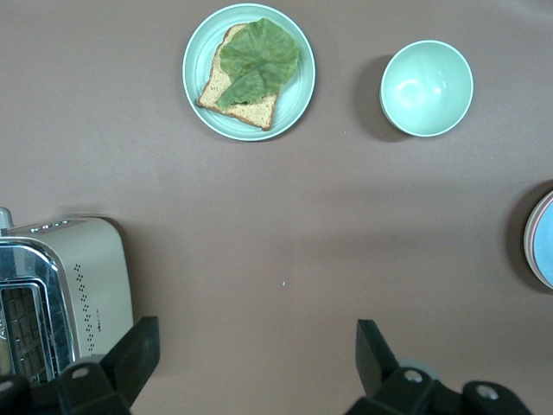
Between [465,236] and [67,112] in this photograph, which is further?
[465,236]

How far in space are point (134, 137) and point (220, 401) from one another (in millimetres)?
474

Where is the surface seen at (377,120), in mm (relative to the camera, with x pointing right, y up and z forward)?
(156, 144, 532)

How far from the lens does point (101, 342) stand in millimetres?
442

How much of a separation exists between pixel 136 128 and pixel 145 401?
1.544 feet

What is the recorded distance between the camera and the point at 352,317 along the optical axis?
0.571 metres

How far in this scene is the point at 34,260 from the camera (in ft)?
1.220

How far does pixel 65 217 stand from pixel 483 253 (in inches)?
27.45

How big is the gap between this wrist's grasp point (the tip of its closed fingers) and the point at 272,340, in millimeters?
440

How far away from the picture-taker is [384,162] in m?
0.540

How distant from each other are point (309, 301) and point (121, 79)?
466mm

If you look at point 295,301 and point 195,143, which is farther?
point 295,301

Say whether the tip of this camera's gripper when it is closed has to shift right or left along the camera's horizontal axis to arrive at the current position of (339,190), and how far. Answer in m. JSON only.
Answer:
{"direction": "right", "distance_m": 0.108}

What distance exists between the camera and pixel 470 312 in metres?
0.575

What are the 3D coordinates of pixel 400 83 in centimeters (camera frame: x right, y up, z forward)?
(18.6, 19.6, 51.2)

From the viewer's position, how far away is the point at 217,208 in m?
0.544

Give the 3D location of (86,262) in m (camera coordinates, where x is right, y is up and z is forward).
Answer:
(-0.247, -0.066, 0.427)

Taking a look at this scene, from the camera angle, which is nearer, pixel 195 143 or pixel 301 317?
pixel 195 143

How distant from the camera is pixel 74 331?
0.392 meters

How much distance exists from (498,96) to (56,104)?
69.9 cm

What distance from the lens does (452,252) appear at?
0.561 m

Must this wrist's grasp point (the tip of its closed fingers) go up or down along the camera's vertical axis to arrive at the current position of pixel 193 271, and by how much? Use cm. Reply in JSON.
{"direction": "down", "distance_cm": 3.7}

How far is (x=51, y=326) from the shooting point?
1.253ft

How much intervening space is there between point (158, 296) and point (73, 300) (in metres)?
0.180

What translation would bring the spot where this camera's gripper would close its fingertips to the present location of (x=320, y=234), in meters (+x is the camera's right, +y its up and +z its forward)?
(0.079, 0.024, 0.388)
